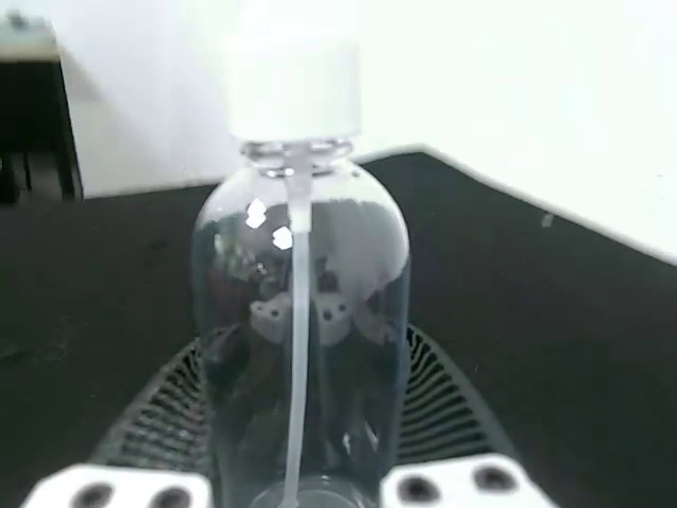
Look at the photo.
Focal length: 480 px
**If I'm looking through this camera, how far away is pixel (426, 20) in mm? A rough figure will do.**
473 mm

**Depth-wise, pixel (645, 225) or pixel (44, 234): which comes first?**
pixel (44, 234)

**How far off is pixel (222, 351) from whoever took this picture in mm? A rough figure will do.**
99 mm

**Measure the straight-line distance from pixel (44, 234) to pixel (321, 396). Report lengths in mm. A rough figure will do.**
238 mm

